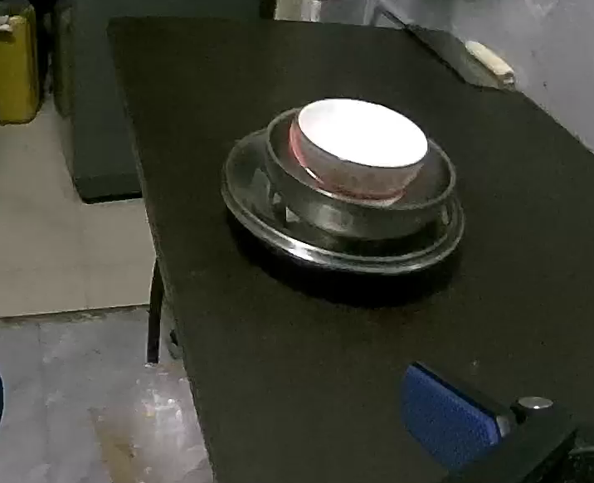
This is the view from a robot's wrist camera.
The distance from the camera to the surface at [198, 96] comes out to 0.56 meters.
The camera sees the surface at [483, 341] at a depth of 0.37 meters.
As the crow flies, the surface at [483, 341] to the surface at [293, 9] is 0.85 meters.
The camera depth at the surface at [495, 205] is 0.50 meters.
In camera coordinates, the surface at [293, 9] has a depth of 1.06 meters.
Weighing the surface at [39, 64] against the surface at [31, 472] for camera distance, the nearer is the surface at [31, 472].
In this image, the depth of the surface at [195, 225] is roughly 0.41 meters.
